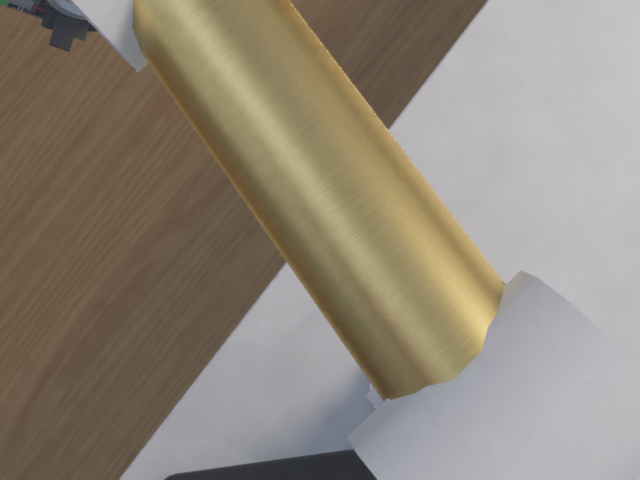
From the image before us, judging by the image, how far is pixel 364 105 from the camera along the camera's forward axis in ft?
1.691

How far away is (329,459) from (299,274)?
0.586 metres

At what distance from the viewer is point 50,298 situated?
175.4cm

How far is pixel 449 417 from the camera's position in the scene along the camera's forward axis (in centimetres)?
44.7

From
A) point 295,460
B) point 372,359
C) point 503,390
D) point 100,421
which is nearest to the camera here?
point 503,390

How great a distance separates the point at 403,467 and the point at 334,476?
0.631m

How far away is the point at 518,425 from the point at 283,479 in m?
0.653

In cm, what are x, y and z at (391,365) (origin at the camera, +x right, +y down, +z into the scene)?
(3.1, 5.4, 47.3)

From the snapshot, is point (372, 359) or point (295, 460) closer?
point (372, 359)

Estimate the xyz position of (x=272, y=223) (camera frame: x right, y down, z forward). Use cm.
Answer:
(-2.2, -0.8, 50.7)

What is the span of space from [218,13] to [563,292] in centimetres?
65.1

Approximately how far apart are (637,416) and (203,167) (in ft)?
4.498

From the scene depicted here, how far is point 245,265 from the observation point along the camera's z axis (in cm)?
175.6

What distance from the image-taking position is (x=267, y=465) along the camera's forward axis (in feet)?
3.482

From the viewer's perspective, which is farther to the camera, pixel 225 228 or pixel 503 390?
pixel 225 228

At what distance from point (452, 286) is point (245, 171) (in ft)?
0.369

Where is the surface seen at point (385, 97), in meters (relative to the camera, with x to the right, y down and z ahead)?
(0.106, -0.230, 1.767)

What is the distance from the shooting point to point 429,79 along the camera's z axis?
42.79 inches

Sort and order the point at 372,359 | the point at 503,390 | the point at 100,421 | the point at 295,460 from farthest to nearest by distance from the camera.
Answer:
the point at 100,421 > the point at 295,460 > the point at 372,359 > the point at 503,390

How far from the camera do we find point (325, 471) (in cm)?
106.1

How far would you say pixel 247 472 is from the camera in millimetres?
1061

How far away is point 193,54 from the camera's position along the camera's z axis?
1.700ft
